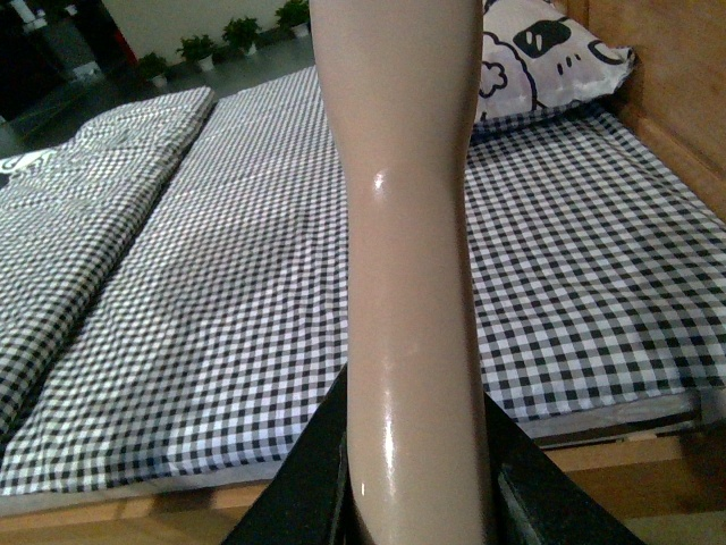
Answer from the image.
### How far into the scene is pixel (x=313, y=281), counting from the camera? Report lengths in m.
0.711m

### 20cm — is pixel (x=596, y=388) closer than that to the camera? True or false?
False

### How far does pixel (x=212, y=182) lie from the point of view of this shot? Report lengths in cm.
110.6cm

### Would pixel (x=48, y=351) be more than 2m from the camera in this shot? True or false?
False

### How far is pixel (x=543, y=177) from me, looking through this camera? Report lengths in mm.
711mm

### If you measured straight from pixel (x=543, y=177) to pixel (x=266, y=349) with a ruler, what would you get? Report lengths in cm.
50.1cm

